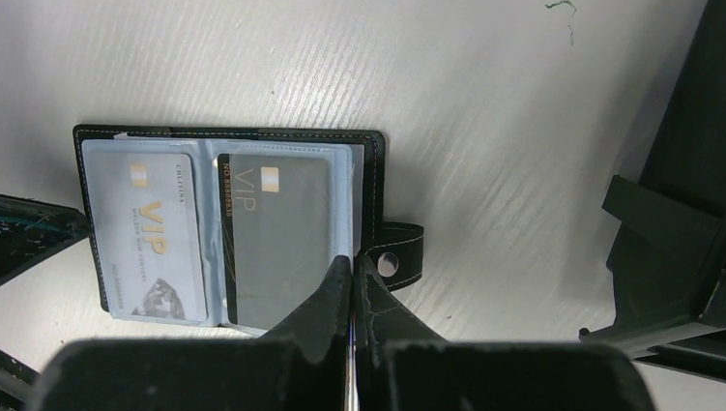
In this image, the depth of point (652, 61) is roughly 16 cm.
The distance from point (222, 308) to point (629, 243) is 18 cm.
Seen from the camera, of point (492, 71) and point (222, 308) the further one is point (222, 308).
The camera's distance to point (333, 82) comes out to 18 cm.
The image puts point (560, 209) at a depth of 18 cm.
Going straight from point (223, 290) to point (492, 71) covers 15 cm.
